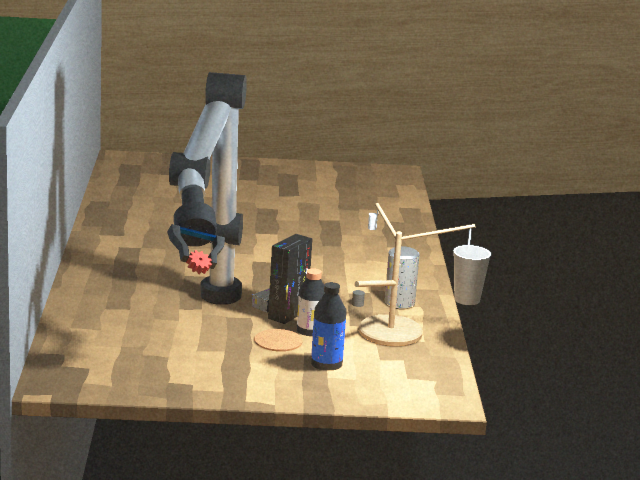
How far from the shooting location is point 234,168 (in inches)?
123.03

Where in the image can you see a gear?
(199, 262)

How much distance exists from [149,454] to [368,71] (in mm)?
2285

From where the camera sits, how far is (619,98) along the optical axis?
6370 mm

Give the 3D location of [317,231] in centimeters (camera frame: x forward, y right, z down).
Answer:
(366.5, -0.6, -2.0)

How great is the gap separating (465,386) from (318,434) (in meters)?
1.501

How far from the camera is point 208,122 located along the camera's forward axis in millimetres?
3037

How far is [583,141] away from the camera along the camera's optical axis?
6.399 metres

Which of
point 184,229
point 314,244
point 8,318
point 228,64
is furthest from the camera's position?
point 228,64

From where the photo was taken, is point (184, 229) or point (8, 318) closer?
point (8, 318)

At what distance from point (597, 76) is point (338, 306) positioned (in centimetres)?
363.3

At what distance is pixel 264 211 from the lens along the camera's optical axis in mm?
3769

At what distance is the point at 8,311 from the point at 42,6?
306.7 centimetres

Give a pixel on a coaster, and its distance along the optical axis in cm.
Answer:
(278, 340), 307.8 cm

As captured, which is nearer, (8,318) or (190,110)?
(8,318)

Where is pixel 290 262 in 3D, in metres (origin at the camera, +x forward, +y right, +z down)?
(3.117, -0.060, 0.046)

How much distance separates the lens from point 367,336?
310.7 cm

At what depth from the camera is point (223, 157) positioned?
3101mm

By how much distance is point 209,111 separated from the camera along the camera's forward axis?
3.038m
